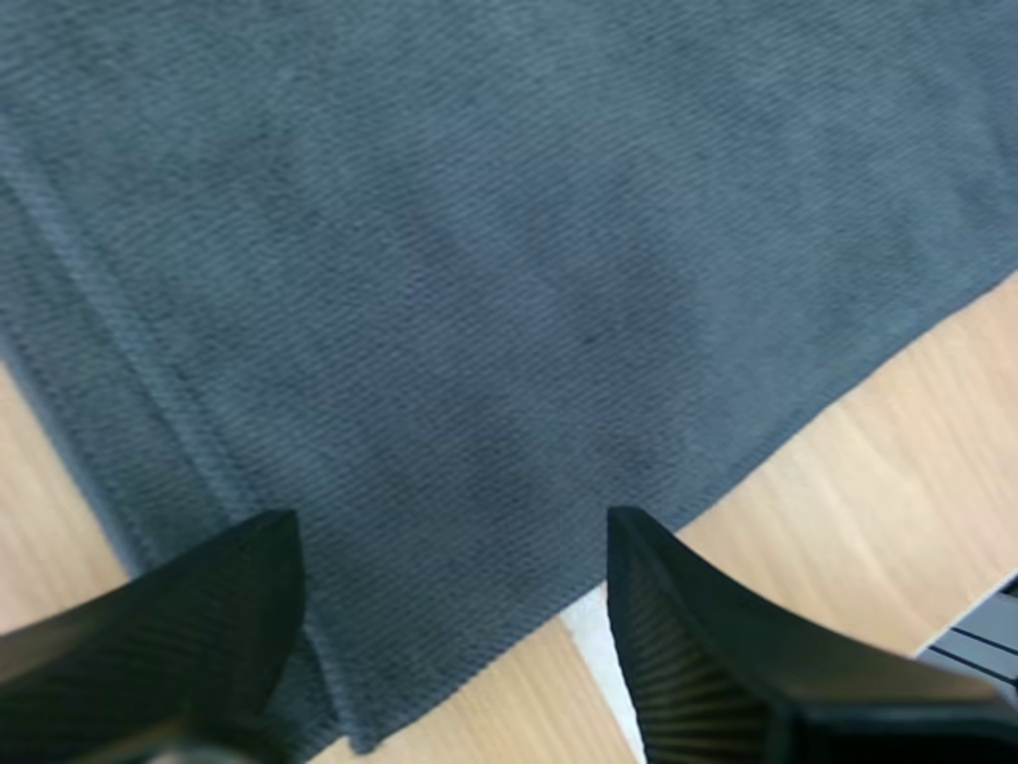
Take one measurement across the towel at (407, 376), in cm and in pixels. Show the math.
Actual size ≈ 19.6 cm
Edge pixels: (21, 376), (864, 376)
Size in the image = 864 − 21 = 843 px
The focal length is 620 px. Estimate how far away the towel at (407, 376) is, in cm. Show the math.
Distance from the camera = focal length × actual size / size in the image = 620 × 19.6 / 843 = 14.4 cm
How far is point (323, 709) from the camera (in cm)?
12.8
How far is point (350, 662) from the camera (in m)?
0.129
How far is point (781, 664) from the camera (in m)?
0.062
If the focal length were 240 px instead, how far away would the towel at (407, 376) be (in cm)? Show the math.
Distance from the camera = focal length × actual size / size in the image = 240 × 19.6 / 843 = 5.6 cm
